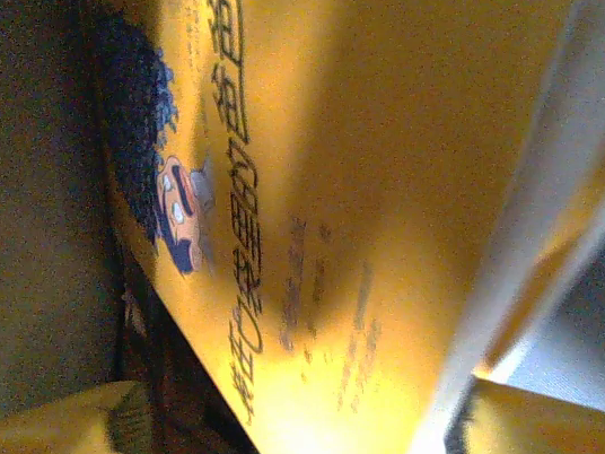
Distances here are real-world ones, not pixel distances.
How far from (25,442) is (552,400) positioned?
8.9 centimetres

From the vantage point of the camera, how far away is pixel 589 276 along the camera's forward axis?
0.347ft

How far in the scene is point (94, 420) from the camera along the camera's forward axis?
7.1 cm

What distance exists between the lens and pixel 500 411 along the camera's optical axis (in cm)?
7.4

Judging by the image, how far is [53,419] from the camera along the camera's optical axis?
7.1cm

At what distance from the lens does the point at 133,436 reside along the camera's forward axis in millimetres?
88

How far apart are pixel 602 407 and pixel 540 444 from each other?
0.061 m

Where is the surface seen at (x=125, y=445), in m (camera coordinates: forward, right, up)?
(0.084, -0.034, -0.043)

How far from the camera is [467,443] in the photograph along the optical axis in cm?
8.4

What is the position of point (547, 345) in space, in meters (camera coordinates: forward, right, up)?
(0.117, 0.065, -0.031)

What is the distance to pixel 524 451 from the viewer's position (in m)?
0.066

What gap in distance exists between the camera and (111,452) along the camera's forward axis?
0.252ft

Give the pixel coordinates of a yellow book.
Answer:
(376,130)

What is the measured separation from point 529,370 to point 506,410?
0.056 meters
